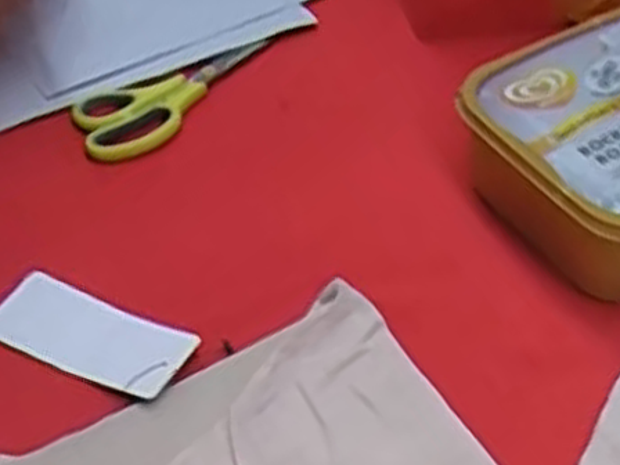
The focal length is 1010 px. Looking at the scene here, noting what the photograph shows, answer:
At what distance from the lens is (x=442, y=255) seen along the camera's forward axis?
59.7cm

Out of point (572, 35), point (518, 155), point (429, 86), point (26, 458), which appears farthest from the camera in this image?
point (429, 86)

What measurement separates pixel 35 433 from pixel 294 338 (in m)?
0.140

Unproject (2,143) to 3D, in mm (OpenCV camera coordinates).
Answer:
(-202, -59, 675)

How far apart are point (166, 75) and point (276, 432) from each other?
0.317m

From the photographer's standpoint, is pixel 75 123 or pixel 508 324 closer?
pixel 508 324

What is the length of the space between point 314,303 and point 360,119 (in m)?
0.209

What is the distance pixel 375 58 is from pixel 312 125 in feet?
0.284

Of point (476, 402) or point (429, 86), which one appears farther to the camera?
point (429, 86)

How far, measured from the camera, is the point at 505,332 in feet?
1.798

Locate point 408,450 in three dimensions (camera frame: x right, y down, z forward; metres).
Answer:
(0.049, 0.107, 0.491)

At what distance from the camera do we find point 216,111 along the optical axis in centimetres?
69.0

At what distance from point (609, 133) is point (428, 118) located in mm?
194

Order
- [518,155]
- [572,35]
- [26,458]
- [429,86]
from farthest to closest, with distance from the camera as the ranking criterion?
[429,86], [572,35], [518,155], [26,458]

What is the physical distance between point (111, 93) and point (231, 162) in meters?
0.104

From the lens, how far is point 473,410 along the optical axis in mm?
506

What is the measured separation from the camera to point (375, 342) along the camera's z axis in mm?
536

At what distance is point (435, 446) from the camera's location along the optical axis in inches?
19.40

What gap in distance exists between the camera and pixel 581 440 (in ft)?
1.598

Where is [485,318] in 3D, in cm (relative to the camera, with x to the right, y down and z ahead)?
(9.8, 4.8, 55.6)

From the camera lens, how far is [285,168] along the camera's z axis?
666 millimetres

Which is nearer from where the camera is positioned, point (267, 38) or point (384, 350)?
point (384, 350)

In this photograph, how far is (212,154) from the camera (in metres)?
0.674
